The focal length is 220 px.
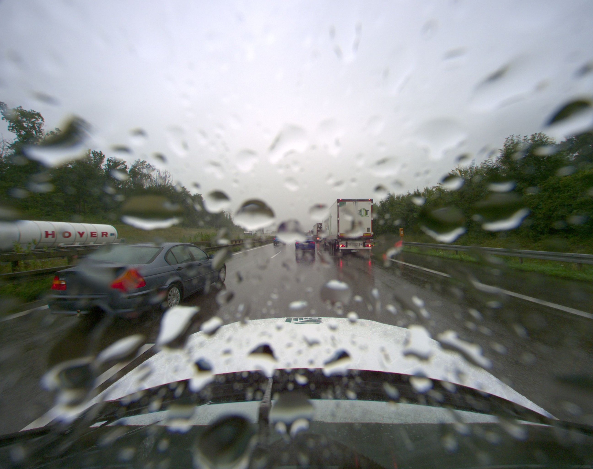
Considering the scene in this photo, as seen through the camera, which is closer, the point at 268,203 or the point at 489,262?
the point at 489,262

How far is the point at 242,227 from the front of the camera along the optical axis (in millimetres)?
41176

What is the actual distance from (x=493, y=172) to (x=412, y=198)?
1124cm

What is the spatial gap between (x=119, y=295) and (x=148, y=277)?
425 mm

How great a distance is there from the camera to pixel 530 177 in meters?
13.2

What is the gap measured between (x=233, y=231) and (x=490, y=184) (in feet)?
118

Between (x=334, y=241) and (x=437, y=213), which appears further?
(x=437, y=213)

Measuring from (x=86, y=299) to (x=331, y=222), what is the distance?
46.1 ft

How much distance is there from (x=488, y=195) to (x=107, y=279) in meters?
20.6

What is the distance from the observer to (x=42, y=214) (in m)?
40.2

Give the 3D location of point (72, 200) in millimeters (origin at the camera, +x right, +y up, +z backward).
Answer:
(-59564, 8292, -57968)

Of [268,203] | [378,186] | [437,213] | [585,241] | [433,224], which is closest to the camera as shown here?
[585,241]

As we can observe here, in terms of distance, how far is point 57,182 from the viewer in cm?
5353

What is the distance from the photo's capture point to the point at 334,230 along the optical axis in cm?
1611

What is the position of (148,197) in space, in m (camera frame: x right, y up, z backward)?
(-49.76, 11.66, -72.46)

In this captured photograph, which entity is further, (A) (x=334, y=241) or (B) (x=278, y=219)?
(B) (x=278, y=219)

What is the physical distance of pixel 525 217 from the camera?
13.0m

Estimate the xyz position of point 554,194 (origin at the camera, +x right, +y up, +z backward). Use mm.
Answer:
(13045, 1962, -11401)

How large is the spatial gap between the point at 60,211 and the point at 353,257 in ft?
228

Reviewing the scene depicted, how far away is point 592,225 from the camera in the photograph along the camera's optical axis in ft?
32.3

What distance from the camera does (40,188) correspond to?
43.8 m

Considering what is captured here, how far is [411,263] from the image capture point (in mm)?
10981

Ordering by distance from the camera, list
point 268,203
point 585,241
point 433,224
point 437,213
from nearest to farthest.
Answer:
point 585,241 → point 437,213 → point 433,224 → point 268,203
